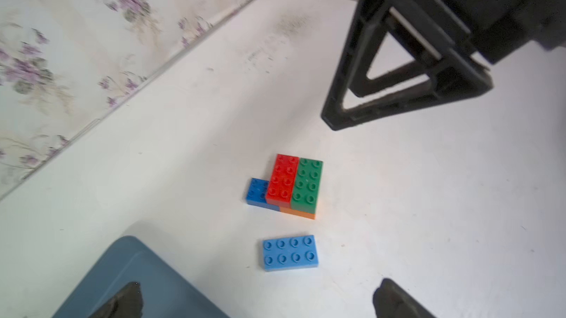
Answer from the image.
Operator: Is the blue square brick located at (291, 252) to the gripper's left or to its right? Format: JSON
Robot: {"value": "right"}
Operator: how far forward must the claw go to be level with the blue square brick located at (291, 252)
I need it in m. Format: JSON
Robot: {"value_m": 0.142}
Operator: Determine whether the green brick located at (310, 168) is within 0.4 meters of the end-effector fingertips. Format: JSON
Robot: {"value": true}
